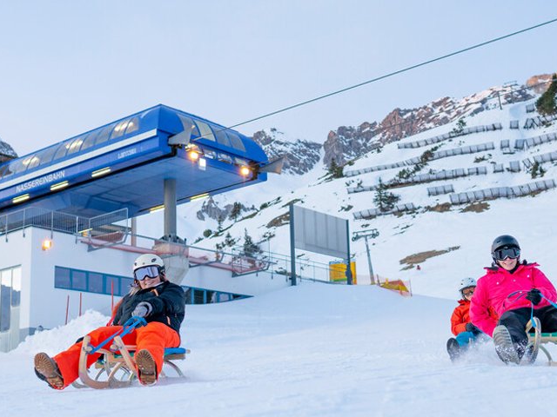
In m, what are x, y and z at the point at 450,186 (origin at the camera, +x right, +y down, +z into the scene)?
(13.81, -1.80, 69.02)

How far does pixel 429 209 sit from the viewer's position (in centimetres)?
6514

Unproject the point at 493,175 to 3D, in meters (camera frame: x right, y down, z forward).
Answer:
(17.24, -2.70, 69.01)

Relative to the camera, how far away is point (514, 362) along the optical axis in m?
7.64

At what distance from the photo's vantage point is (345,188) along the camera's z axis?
80.8 metres

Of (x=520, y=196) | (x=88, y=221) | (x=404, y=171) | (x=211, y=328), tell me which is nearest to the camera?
(x=211, y=328)

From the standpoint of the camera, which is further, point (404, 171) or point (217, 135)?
point (404, 171)

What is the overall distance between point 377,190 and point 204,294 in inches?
1817

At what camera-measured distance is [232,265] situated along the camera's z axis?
30.8 metres

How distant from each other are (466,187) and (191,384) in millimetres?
62600

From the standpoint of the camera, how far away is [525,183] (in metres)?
63.5

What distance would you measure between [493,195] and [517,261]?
56437 millimetres

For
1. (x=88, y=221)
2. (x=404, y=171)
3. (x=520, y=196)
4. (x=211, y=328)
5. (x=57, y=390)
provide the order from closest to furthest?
(x=57, y=390) → (x=211, y=328) → (x=88, y=221) → (x=520, y=196) → (x=404, y=171)

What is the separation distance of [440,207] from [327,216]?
106 ft

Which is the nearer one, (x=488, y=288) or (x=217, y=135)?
(x=488, y=288)

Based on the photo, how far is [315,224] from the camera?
1306 inches

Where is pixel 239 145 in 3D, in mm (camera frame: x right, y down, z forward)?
(-1343, -2177, 28792)

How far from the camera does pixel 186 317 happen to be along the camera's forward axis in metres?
23.0

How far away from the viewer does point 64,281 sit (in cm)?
2565

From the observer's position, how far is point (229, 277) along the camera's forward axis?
30664 millimetres

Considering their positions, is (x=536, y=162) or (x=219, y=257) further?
(x=536, y=162)

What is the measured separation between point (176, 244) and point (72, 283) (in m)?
3.74

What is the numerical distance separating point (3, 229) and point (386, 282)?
1579 centimetres
